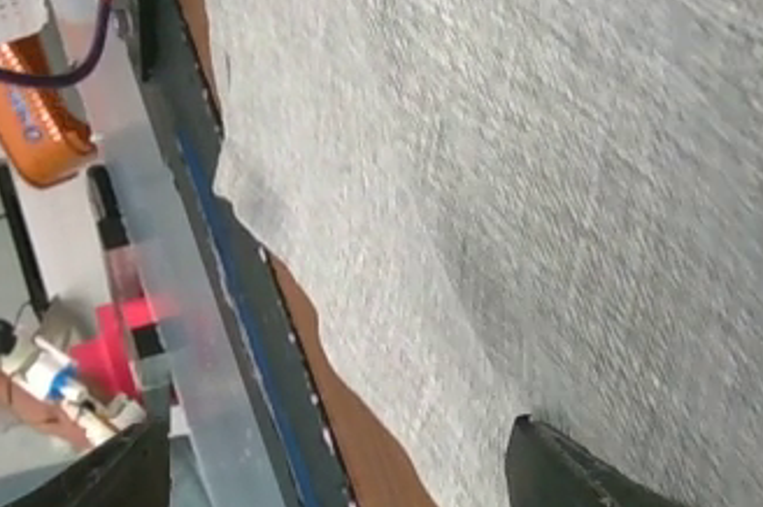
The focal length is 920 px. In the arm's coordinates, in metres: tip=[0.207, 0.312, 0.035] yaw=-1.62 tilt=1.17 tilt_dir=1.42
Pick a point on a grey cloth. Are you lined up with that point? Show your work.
Grey cloth: pixel (599, 50)
Spot straight below the gripper: (485, 390)
Gap right in the picture: about 0.013 m
Gap up in the picture: about 0.070 m
Picture right, in the arm's axes = (cos(yaw), sin(yaw)) = (cos(-1.62), sin(-1.62)) = (-0.049, -0.999)
Picture up, in the arm's axes = (-sin(yaw), cos(yaw)) = (0.999, -0.049)
Move = gap right * picture right + gap up * picture up = 0.013 * (-0.049, -0.999) + 0.070 * (0.999, -0.049) = (0.069, -0.016) m
Target = tip + move = (0.207, 0.312) + (0.069, -0.016) = (0.276, 0.296) m
Length of the move = sqrt(0.069^2 + (-0.016)^2) = 0.071 m
Lined up (within 0.02 m)? 0.071 >= 0.02, so no
